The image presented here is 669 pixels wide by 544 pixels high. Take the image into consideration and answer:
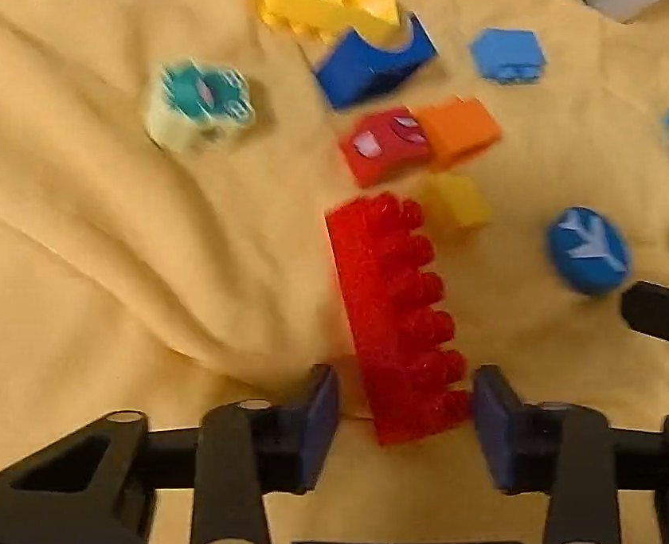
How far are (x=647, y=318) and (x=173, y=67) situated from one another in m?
0.17

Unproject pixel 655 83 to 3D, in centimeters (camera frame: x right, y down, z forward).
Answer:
(18.5, -11.0, 29.8)

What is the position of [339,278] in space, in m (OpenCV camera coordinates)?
(0.001, 0.002, 0.165)

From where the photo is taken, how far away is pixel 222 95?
6.60 inches

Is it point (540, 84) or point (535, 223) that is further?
point (540, 84)

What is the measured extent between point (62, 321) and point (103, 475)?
0.07 meters

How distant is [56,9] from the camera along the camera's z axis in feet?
0.53

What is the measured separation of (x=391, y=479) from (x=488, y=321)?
65 millimetres

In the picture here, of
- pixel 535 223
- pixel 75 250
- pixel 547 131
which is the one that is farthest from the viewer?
pixel 547 131

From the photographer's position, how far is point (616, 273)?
0.21 meters

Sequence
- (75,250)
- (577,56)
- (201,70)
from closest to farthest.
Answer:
(75,250) < (201,70) < (577,56)

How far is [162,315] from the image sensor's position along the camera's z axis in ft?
0.47

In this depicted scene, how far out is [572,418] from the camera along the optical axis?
9.3 centimetres

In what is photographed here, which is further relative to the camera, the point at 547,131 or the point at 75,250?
the point at 547,131

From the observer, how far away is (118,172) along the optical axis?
153 mm

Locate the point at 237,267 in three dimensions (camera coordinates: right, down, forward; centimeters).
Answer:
(-2.7, -0.1, 16.4)

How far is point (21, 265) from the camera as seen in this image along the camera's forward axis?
0.14m

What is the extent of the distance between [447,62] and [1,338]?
0.638 feet

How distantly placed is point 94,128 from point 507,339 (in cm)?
14.3

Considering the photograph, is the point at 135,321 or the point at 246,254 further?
the point at 246,254

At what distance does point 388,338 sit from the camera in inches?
5.74

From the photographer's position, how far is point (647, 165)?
26.7 cm

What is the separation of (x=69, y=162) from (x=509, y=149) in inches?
6.50
